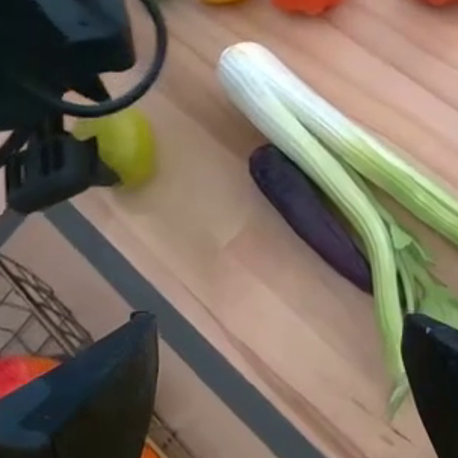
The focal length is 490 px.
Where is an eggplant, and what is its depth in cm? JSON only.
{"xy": [313, 221], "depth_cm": 37.6}
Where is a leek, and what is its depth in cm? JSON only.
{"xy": [368, 170], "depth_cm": 37.1}
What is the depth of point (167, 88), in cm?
46.9
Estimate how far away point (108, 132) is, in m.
0.417
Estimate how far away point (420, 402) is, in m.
0.098
